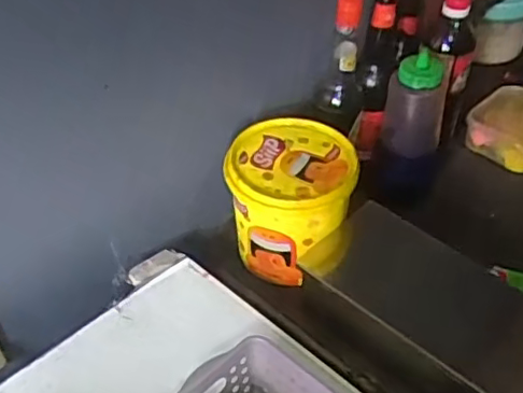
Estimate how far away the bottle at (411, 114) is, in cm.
93.6
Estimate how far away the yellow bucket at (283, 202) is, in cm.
87.9
